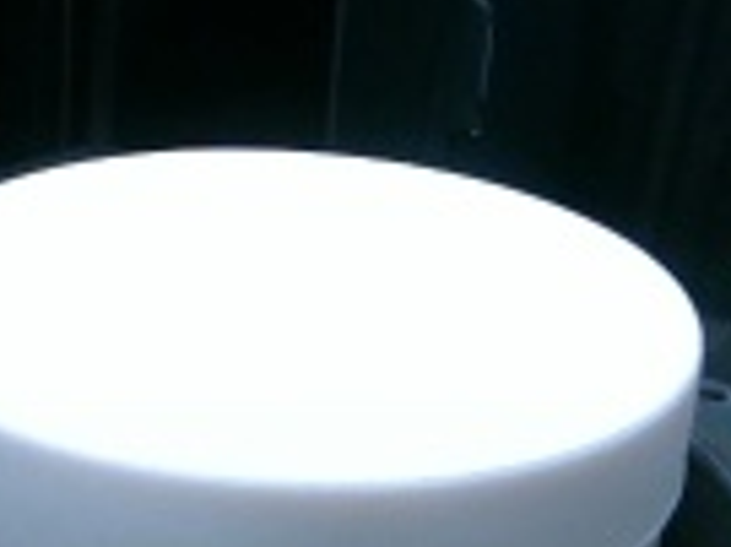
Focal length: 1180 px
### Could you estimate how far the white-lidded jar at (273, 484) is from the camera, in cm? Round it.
6 cm

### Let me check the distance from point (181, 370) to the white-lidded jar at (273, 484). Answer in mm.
12 mm

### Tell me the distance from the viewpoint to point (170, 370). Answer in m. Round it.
0.07 m

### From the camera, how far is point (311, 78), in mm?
1625 mm

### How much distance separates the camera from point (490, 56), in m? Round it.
1.93 m

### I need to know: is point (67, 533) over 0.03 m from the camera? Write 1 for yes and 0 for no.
1

